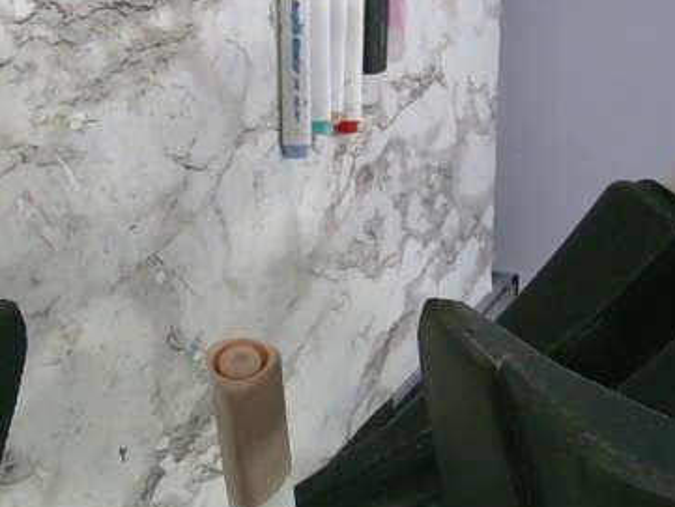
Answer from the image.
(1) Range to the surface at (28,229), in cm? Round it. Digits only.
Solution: 24
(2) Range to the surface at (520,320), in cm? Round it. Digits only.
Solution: 19
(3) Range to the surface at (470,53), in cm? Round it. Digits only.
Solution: 63
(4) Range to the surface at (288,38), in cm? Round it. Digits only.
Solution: 36
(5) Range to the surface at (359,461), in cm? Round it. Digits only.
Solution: 18
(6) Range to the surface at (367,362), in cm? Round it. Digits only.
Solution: 51
